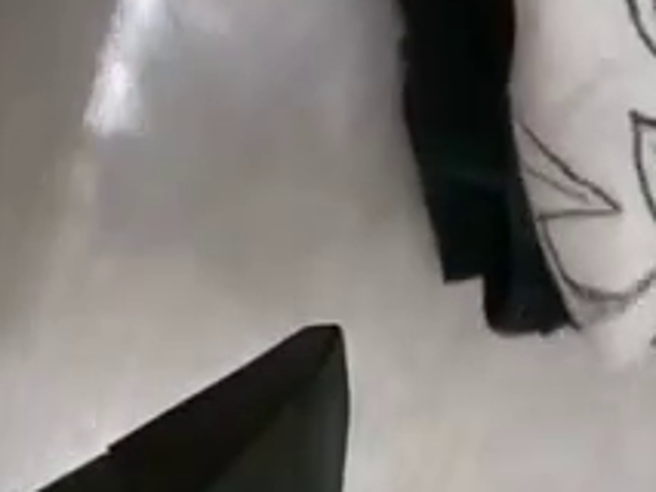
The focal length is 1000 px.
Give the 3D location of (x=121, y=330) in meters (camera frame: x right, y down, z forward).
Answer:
(-0.049, 0.020, 0.257)

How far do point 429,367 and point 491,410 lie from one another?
21 millimetres

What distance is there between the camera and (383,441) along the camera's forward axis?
26.8cm

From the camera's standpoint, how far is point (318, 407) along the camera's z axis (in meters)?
0.094

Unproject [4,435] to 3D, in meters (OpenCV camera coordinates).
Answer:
(-0.075, 0.045, 0.254)

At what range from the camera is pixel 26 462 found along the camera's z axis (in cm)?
25.5

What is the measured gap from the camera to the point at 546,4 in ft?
0.619

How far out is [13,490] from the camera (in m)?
0.255

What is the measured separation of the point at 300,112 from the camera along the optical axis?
257mm

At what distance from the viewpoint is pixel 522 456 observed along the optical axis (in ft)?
0.893

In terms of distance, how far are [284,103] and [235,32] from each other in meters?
0.021

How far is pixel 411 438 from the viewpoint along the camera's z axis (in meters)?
0.269

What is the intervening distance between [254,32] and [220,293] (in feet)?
0.217

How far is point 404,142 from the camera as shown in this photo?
10.18 inches

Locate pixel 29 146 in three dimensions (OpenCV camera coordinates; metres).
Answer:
(-0.070, -0.024, 0.252)

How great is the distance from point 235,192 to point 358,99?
0.127 feet
